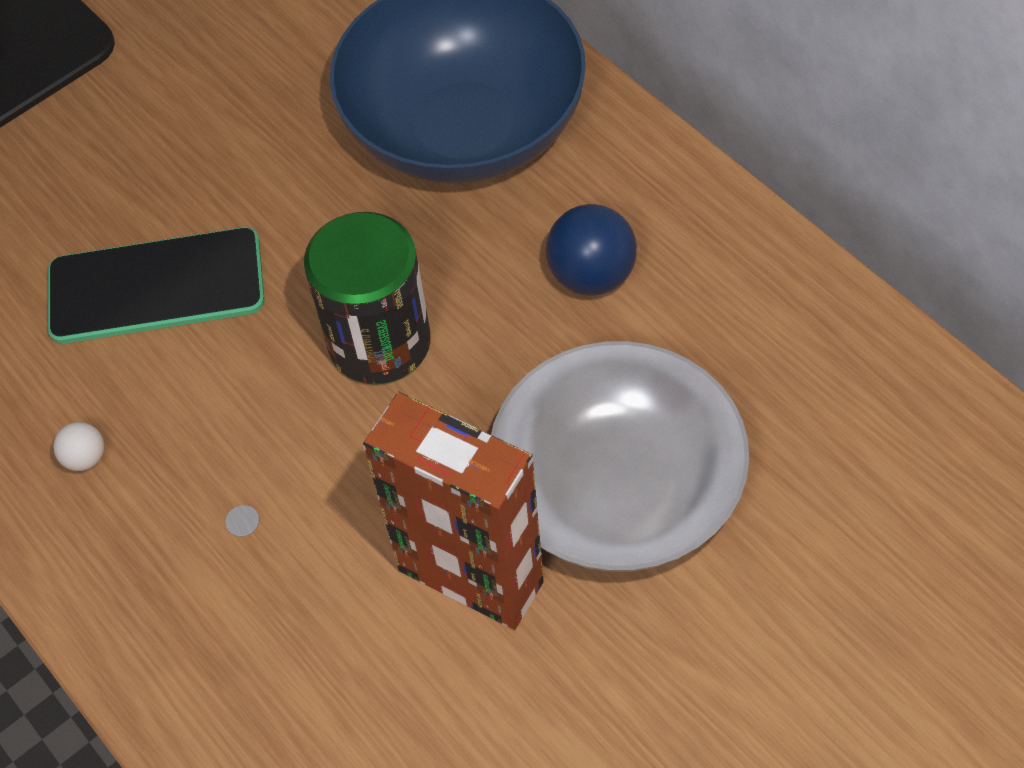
What's the 3D distance the spot at pixel column 581, row 542 to the bowl @ column 627, row 453?
Answer:
Straight line: 76 millimetres.
Work out how far the phone @ column 154, row 285 is from the camera's viewpoint.
Answer:
Depth: 1141 millimetres.
Estimate how far the coin @ column 242, row 521 lies from the phone @ column 154, row 285 in the physical scene.
Answer:
It comes to 207 millimetres.
Tell me how far into the scene the spot at pixel column 111, row 18 sits, measured from the camera.
Answer:
Approximately 1293 millimetres.
If you stretched a string from the ball @ column 591, row 249 straight to the spot at pixel column 900, row 65, how long would it be?
Answer:
It comes to 395 millimetres.
Distance of the ball @ column 591, row 249 from the lens?
Answer:
Estimated at 1074 millimetres.
